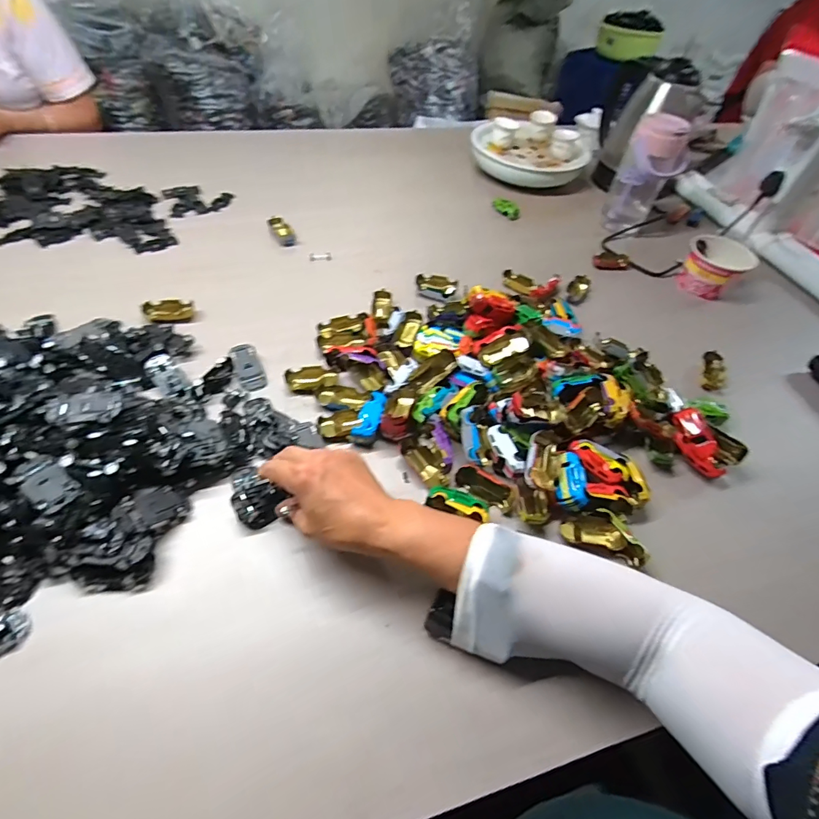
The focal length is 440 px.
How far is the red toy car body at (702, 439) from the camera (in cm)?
50.9
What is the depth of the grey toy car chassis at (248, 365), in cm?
54.5
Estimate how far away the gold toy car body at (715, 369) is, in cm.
60.4
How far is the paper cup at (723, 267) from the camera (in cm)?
72.3
